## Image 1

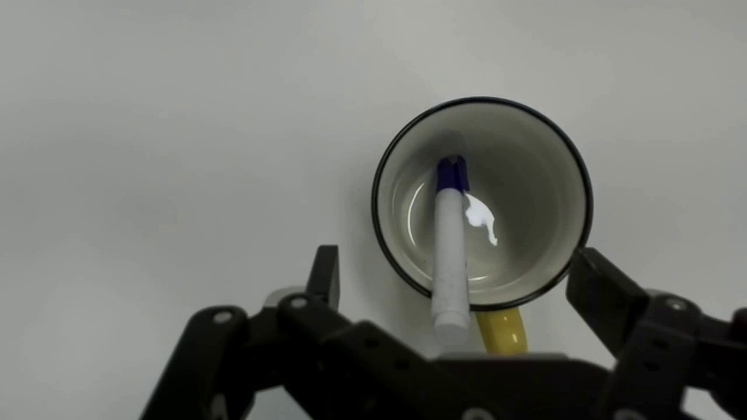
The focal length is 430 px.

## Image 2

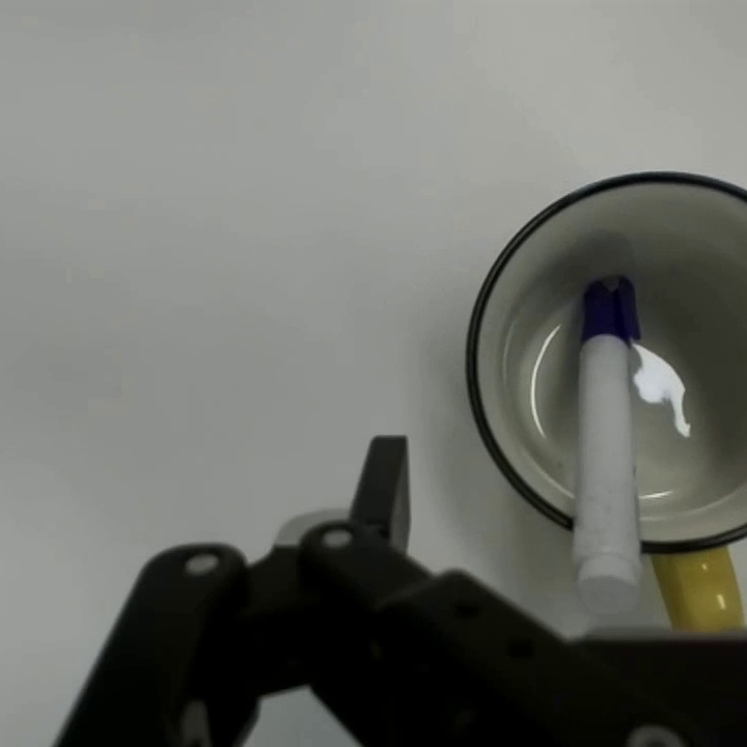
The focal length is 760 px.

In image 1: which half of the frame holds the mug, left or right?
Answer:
right
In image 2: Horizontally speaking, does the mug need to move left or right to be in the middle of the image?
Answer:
left
